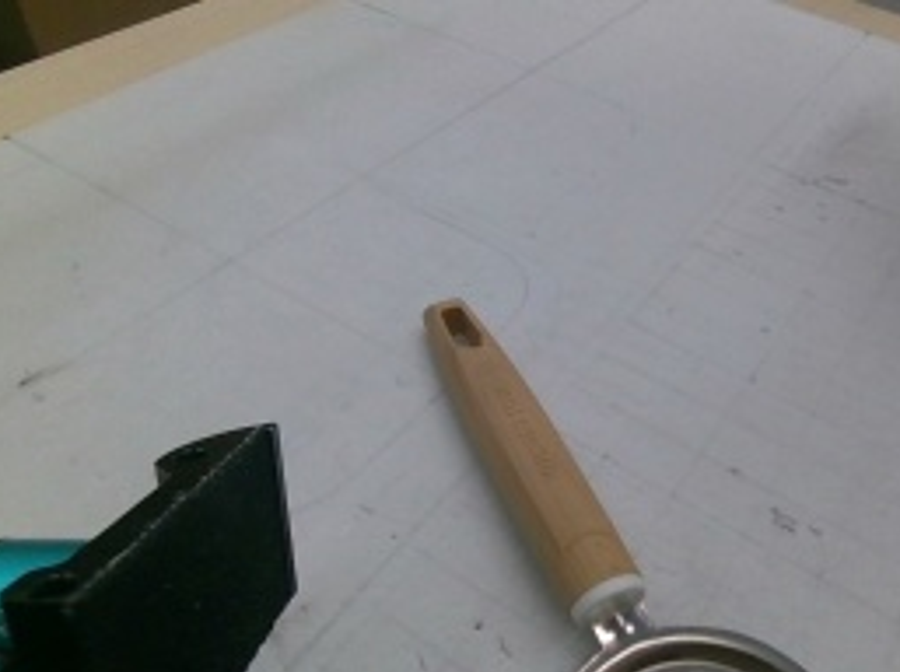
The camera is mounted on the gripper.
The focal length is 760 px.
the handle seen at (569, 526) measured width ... 2.1 centimetres
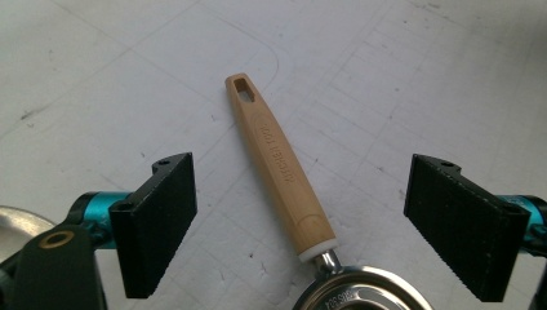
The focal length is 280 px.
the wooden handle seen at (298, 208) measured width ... 2.1 centimetres
